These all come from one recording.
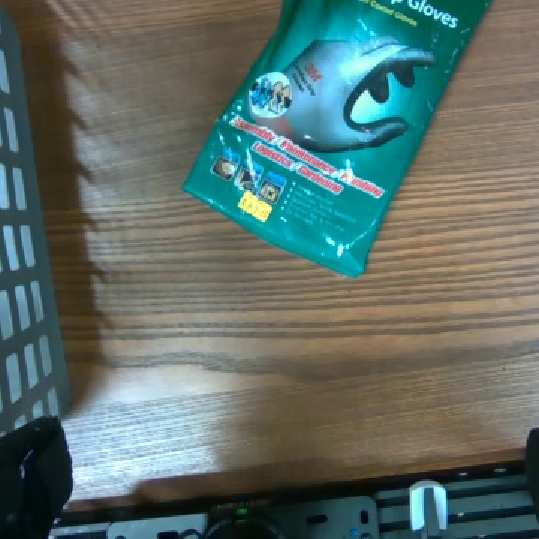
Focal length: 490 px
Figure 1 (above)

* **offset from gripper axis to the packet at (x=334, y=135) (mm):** right: 21 / up: 9
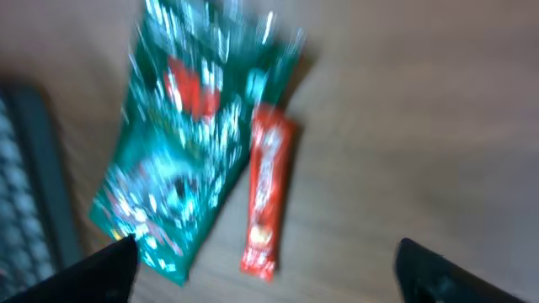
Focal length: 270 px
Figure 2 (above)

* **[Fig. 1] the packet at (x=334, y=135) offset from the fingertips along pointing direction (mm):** 271
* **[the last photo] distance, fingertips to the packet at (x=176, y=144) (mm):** 176
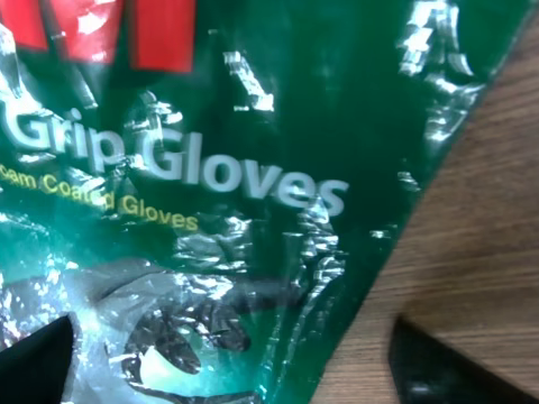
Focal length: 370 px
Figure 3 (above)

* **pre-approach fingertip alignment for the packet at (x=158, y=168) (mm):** left: 13 / up: 49
